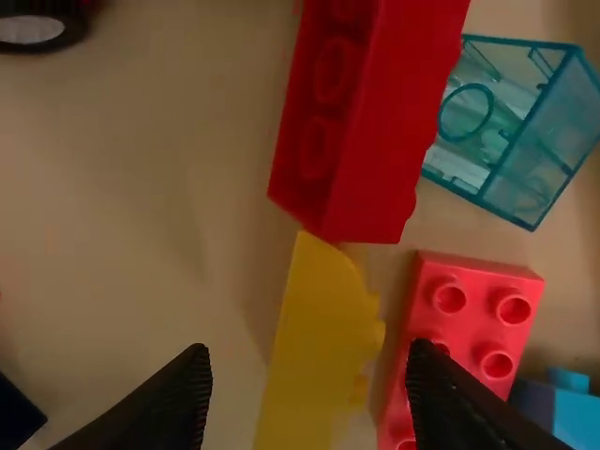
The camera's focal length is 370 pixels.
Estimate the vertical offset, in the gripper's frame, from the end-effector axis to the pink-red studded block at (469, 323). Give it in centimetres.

0.8 cm up

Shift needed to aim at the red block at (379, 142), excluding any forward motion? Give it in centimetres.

1.3 cm right, 5.7 cm up

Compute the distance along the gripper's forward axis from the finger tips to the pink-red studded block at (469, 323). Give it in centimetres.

0.5 cm

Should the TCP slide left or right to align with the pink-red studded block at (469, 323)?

right

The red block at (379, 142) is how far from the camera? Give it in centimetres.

6.8 cm

